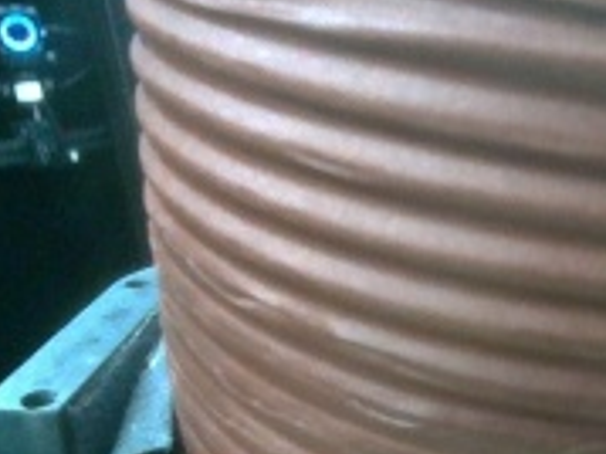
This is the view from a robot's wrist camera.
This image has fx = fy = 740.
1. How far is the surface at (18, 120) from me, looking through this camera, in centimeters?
about 143.3 centimeters
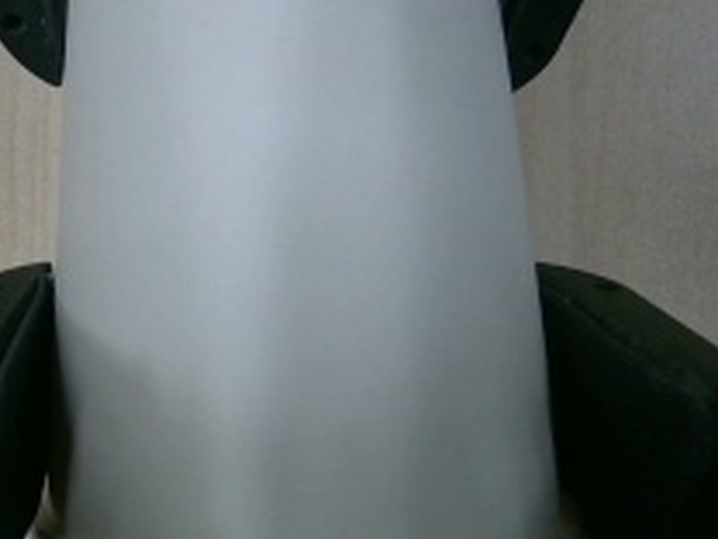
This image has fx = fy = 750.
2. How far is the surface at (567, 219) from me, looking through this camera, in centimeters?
about 17.8 centimeters
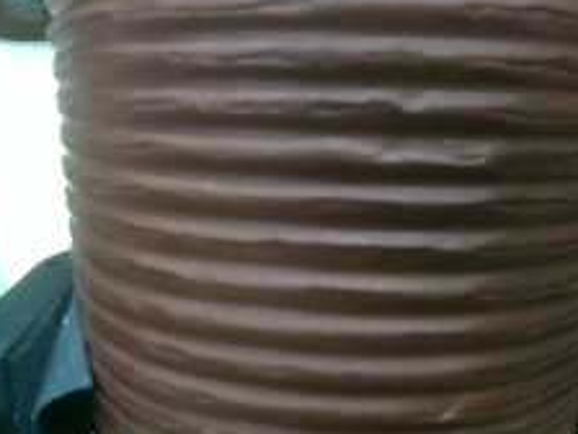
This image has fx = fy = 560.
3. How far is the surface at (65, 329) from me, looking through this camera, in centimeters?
about 7.2 centimeters
